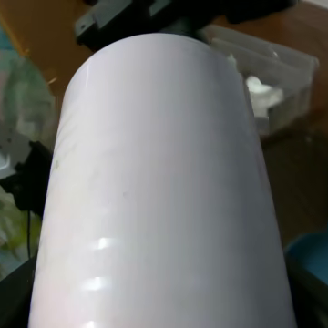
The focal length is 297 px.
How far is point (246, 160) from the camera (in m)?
0.075
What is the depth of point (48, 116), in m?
1.052
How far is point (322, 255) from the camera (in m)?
0.345
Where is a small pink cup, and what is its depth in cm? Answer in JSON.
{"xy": [161, 182], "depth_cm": 6.2}
